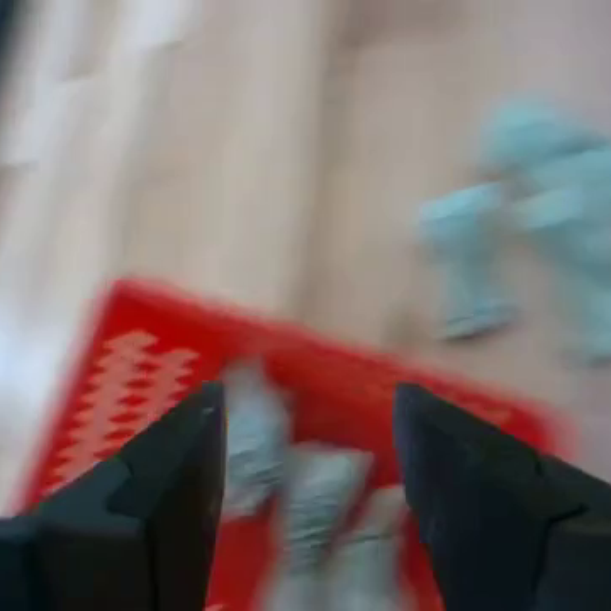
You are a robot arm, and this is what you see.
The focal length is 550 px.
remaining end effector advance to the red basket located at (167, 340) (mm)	103
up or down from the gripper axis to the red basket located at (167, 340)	down
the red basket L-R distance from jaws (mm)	left: 48
